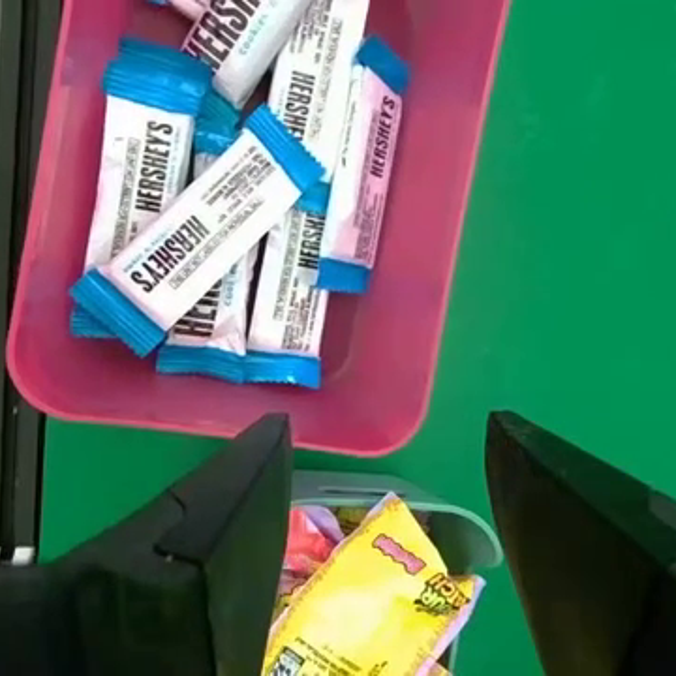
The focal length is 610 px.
Question: How far are the fingers' ends from the yellow candy packet at (374,616)? In centimetres, please. No need to be exact. Answer in a sentence.
Answer: The fingertips are 13 cm from the yellow candy packet at (374,616).

